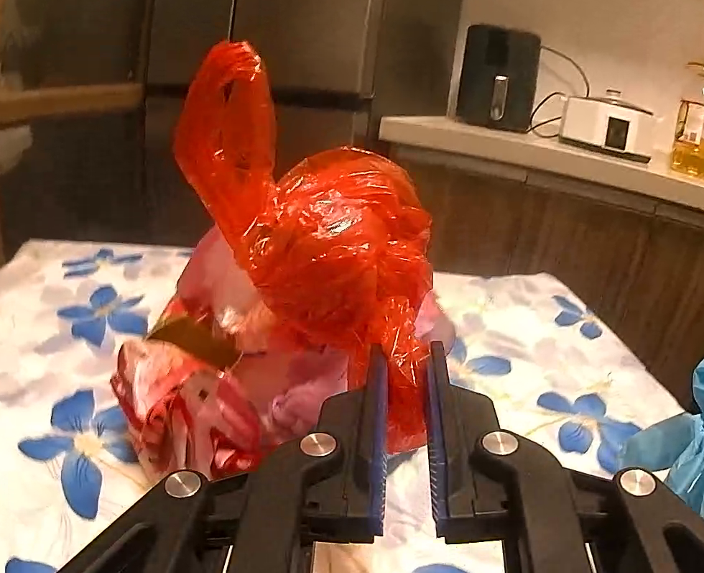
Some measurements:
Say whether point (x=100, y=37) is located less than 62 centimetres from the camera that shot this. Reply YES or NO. NO
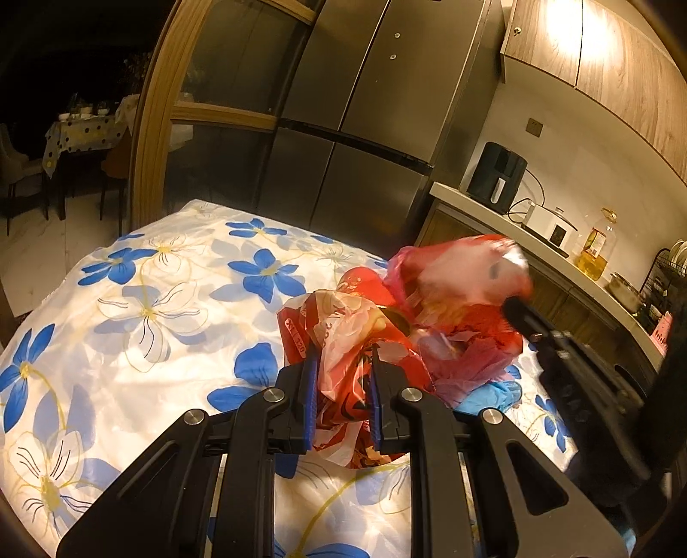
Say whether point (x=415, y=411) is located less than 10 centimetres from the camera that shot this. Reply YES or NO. YES
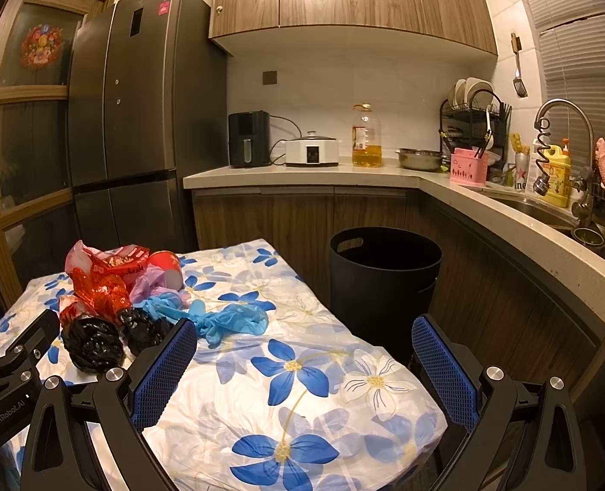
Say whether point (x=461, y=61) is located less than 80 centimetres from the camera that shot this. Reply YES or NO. NO
